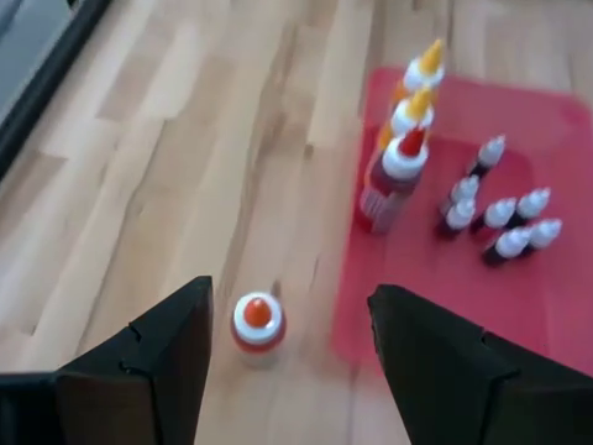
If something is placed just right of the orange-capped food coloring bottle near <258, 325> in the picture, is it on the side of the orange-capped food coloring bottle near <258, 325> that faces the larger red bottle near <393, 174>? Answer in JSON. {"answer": "yes"}
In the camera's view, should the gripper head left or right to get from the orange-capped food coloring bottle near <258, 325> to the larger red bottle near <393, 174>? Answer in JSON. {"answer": "right"}
